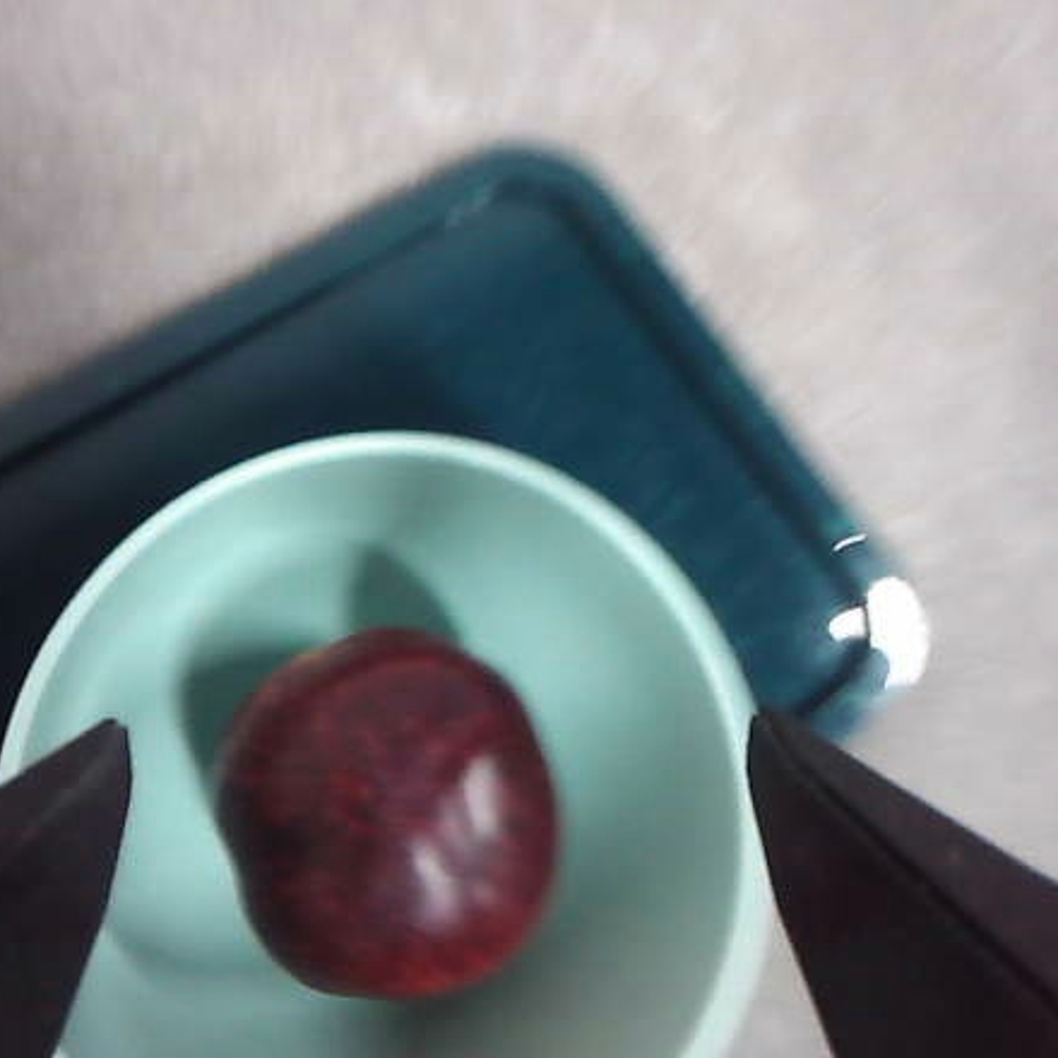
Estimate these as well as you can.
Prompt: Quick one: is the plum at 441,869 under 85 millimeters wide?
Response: Yes

